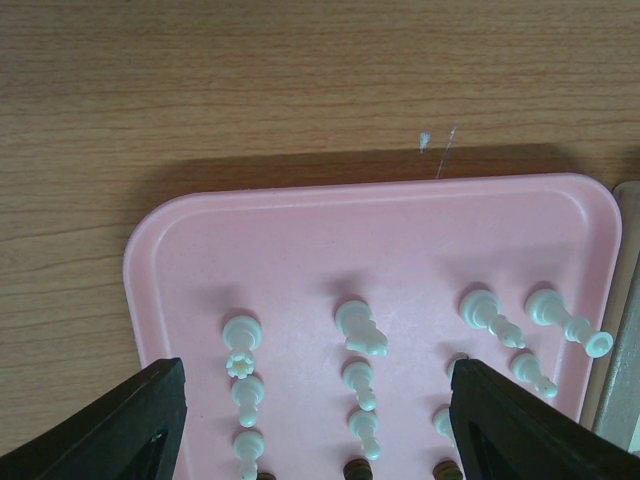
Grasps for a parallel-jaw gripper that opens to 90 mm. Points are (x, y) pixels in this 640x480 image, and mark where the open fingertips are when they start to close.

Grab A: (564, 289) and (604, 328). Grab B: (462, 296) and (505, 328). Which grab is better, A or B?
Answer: B

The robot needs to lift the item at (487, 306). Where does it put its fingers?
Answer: [[448, 354], [518, 272]]

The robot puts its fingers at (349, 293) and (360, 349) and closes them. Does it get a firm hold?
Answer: Yes

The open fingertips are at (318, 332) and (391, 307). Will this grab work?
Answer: Yes

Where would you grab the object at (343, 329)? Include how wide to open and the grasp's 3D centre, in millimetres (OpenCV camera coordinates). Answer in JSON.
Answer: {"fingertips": [[352, 368], [360, 269]], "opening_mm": 51, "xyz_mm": [18, 36, 180]}

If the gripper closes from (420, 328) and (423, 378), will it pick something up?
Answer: No

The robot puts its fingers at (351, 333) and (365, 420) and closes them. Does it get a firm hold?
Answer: No

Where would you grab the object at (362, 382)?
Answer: [[309, 400], [407, 357]]

